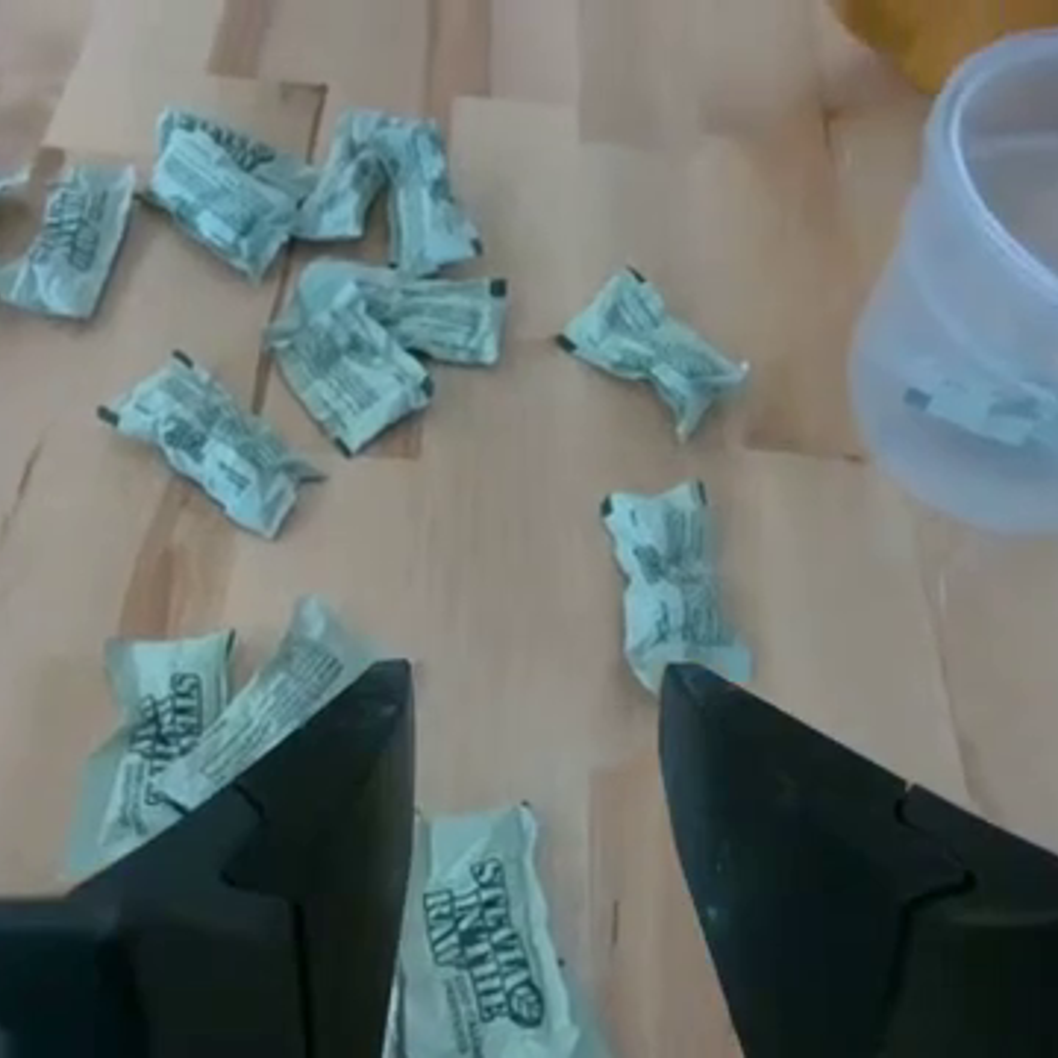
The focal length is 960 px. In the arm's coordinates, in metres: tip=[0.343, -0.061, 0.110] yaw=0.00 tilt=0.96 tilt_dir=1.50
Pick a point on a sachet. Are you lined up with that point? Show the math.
Sachet: pixel (477, 938)
Going straight down, the gripper lands at: (459, 915)
Gap right in the picture ≈ 0.004 m
Gap up in the picture ≈ -0.005 m
Picture right, in the arm's axes = (cos(yaw), sin(yaw)) = (cos(0.00), sin(0.00)) = (1.000, 0.000)
Picture up, in the arm's axes = (-sin(yaw), cos(yaw)) = (0.000, 1.000)
Move = gap right × picture right + gap up × picture up = 0.004 × (1.000, 0.000) + (-0.005) × (0.000, 1.000) = (0.004, -0.005) m
Goal = tip + move = (0.343, -0.061) + (0.004, -0.005) = (0.347, -0.066) m
Distance to move = √(0.004² + (-0.005)²) = 0.006 m
Lined up (within 0.02 m)? 0.006 < 0.02, so yes
